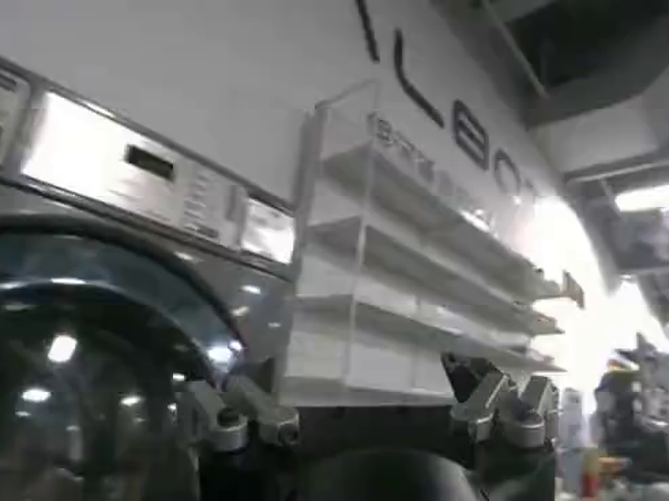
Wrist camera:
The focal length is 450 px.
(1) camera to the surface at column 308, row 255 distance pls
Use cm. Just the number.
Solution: 231.3
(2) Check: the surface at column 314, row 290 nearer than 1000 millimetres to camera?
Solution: no
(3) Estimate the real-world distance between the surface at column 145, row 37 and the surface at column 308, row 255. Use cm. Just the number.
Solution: 124.0
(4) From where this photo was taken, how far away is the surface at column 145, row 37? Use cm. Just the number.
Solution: 202.9
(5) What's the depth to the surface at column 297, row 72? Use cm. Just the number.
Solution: 268.8
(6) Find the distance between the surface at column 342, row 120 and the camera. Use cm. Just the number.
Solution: 257.0
